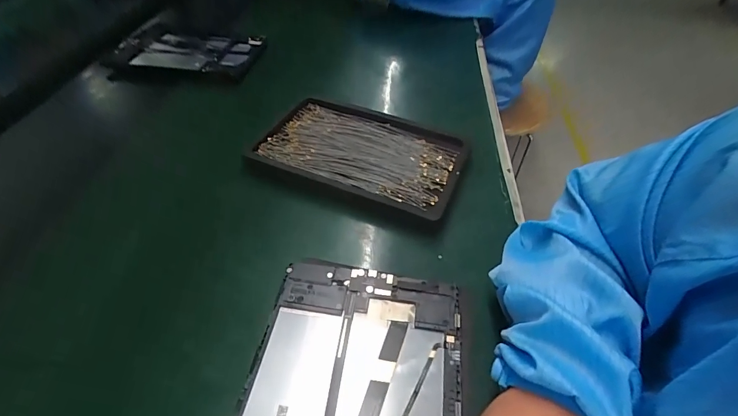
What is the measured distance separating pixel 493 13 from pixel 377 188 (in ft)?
2.064

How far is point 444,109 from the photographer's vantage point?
0.881m

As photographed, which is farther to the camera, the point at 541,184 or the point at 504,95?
the point at 541,184

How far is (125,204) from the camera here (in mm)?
589

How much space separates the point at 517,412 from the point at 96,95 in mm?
712

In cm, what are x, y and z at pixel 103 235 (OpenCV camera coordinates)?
(-39.9, 4.1, 56.6)

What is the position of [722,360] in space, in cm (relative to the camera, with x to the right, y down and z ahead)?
(16.6, 7.1, 17.7)

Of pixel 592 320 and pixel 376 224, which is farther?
pixel 376 224

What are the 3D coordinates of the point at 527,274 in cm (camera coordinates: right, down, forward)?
(11.5, 4.9, 27.5)

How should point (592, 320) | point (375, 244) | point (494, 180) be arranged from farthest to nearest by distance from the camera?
point (494, 180) → point (375, 244) → point (592, 320)

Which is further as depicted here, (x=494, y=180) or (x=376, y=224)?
(x=494, y=180)

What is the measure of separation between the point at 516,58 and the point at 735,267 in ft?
2.883

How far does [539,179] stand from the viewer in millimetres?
1198

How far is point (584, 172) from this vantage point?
11.65 inches

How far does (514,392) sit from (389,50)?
0.897m

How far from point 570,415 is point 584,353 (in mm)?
36

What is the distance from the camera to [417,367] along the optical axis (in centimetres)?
27.5

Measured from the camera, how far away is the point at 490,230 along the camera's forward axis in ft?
1.301

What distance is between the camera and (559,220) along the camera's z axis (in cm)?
29.1

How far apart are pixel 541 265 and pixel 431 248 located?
0.124 m

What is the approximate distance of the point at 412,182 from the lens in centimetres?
42.0

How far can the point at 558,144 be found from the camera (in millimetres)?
1202

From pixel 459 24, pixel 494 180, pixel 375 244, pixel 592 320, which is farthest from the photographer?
pixel 459 24
